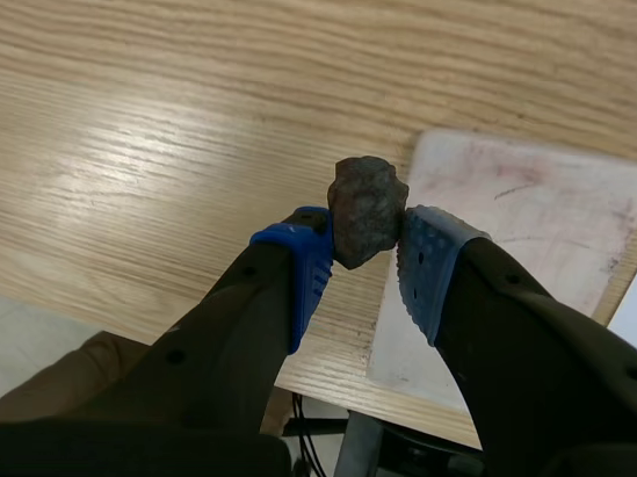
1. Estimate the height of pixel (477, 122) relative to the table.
around 0.0 centimeters
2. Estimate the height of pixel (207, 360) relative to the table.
around 8.6 centimeters
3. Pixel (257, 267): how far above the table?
around 5.4 centimeters
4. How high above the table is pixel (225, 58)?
around 0.0 centimeters
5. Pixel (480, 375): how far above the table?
around 5.5 centimeters
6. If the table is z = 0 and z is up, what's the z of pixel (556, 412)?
around 7.3 centimeters
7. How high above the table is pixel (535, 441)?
around 7.2 centimeters
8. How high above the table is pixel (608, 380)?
around 7.7 centimeters
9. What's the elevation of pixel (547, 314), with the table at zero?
around 6.1 centimeters
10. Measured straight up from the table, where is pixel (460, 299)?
around 4.2 centimeters
